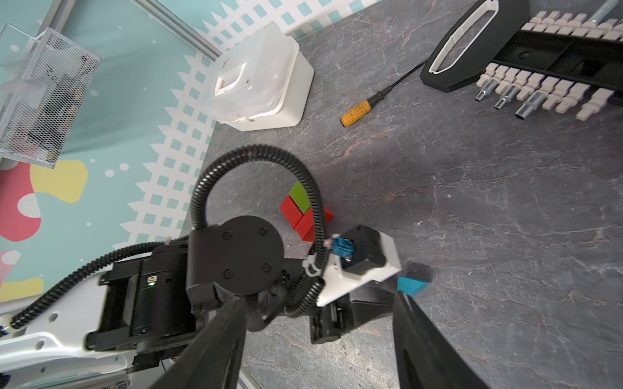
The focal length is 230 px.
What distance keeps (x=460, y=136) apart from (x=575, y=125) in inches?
3.90

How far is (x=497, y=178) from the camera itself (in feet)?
0.857

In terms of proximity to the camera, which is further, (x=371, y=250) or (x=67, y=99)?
(x=67, y=99)

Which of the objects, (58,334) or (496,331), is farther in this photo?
(496,331)

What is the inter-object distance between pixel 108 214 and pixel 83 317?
0.622m

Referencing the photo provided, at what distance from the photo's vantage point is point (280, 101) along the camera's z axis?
0.456 m

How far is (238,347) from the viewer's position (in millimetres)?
93

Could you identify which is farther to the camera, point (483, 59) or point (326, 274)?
point (483, 59)

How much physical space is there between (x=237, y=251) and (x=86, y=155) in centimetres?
71.8

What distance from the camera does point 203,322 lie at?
21.0 centimetres

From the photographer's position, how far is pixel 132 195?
69.7 cm

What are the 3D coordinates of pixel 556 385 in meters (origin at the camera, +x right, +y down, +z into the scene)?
(0.212, 0.154, 0.200)

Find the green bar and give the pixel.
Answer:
(299, 194)

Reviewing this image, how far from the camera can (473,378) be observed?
0.195 ft

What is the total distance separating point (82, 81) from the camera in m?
0.505

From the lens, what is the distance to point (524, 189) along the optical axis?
0.244 m

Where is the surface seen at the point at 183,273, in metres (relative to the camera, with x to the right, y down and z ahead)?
(-0.118, 0.068, 0.211)

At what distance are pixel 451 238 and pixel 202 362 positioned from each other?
288mm
